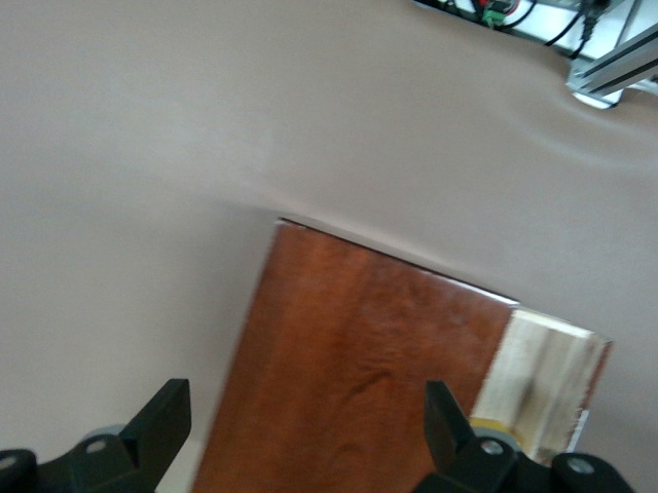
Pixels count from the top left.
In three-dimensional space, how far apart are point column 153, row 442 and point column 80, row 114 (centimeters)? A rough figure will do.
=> 65
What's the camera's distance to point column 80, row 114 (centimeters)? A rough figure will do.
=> 61
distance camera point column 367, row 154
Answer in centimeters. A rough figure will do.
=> 60
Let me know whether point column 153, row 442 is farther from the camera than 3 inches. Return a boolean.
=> true
